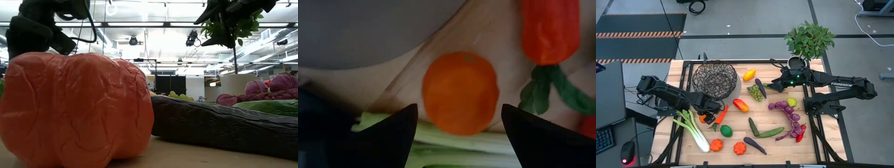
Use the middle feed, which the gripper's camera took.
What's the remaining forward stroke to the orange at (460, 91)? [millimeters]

11 millimeters along the approach axis.

